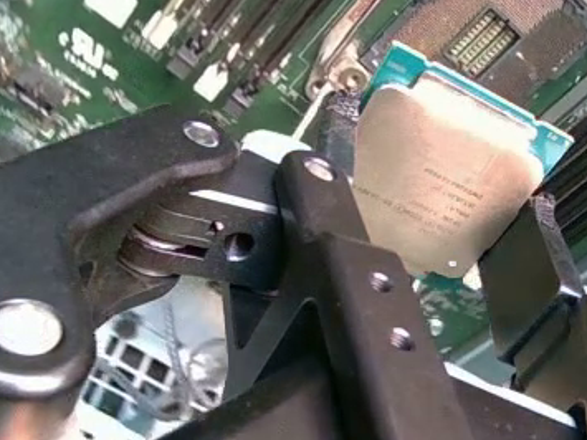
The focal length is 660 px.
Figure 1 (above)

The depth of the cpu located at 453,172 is 13.9 cm.
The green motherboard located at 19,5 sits 21.7 cm from the camera.
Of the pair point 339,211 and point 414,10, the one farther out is point 414,10.
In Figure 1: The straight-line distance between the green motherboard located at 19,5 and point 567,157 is 18.5 cm.
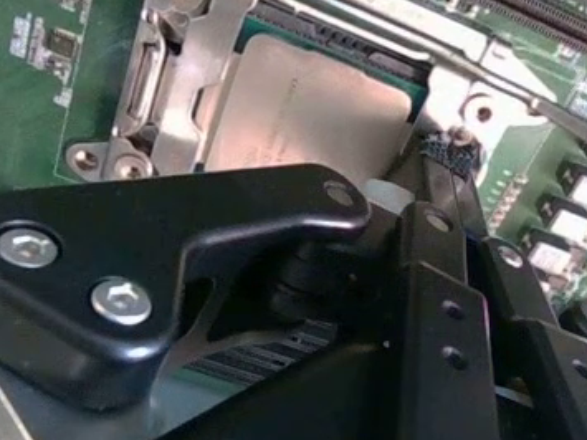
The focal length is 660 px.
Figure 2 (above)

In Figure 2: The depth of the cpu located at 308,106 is 14.5 cm.
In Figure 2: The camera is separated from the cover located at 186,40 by 14.3 cm.
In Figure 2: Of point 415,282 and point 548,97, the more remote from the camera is point 548,97.
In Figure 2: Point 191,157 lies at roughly 15.7 cm from the camera.
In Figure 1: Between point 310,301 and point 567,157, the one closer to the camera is point 310,301.
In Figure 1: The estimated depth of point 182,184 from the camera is 9.9 cm.
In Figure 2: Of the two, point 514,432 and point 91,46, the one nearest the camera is point 514,432.
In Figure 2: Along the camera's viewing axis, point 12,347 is 7.3 cm out.
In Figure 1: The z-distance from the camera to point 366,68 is 20.6 cm.
